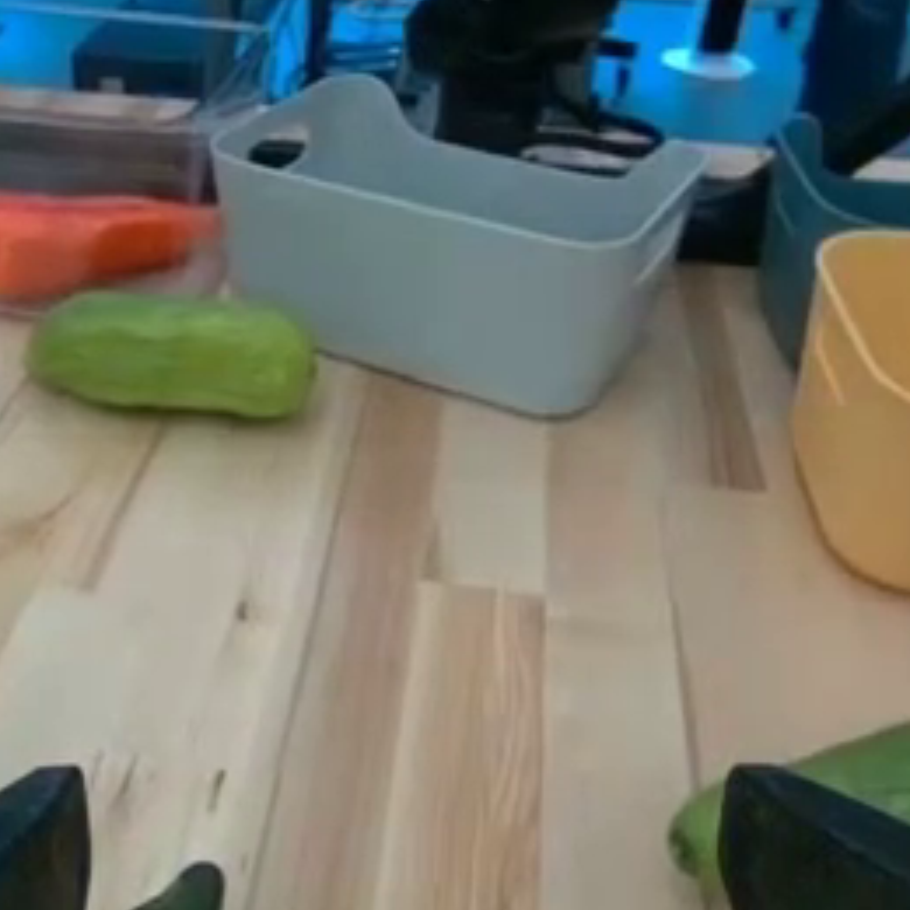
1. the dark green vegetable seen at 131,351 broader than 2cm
Yes
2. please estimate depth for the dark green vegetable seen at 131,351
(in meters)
Maybe 0.458m.
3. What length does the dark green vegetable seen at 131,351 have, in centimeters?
About 11.7cm.
